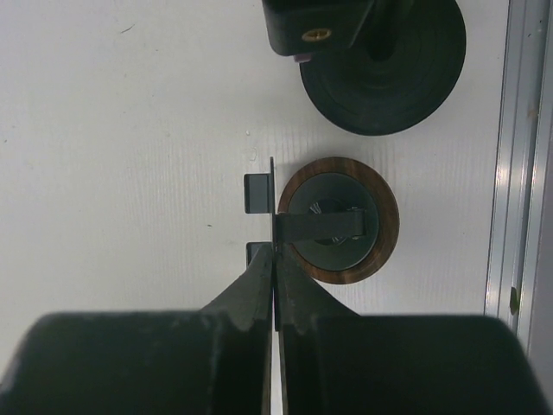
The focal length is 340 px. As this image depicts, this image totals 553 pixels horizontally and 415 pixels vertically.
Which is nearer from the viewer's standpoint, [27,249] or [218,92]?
[218,92]

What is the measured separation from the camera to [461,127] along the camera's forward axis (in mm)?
238

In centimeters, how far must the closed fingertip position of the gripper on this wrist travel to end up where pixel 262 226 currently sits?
12.9

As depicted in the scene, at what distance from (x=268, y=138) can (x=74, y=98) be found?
178mm

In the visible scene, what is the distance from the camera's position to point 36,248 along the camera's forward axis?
327mm

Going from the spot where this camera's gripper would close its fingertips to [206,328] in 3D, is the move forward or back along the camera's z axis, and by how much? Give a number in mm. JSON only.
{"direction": "back", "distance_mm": 116}

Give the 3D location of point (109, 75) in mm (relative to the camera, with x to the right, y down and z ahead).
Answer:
(-143, -116, 284)

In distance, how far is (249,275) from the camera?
0.348ft

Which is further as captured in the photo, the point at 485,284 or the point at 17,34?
the point at 17,34

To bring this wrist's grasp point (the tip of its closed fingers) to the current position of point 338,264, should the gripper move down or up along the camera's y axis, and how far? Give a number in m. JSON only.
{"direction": "down", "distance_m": 0.020}

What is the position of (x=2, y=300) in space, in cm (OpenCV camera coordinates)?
(-28.5, 9.1, 34.6)

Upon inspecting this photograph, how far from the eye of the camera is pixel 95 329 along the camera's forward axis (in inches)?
1.31

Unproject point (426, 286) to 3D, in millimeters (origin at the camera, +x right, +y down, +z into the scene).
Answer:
(115, 58, 260)

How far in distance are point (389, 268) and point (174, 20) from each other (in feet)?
0.850

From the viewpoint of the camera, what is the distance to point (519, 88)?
0.247 metres

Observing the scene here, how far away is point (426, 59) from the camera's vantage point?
0.225m

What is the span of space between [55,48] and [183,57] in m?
0.120

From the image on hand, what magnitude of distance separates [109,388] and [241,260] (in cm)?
25.8

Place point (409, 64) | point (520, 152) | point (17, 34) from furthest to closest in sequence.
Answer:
point (17, 34) → point (520, 152) → point (409, 64)

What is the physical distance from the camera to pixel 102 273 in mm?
316

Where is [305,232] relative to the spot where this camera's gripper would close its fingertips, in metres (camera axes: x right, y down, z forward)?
(0.015, -0.008, 0.016)

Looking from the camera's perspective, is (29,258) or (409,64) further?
(29,258)

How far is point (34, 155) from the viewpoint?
0.310 meters

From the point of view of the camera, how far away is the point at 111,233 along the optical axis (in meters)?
0.307

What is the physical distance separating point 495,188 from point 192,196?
237 millimetres

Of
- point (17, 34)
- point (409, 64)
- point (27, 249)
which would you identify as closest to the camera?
point (409, 64)

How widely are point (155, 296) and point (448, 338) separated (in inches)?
12.30
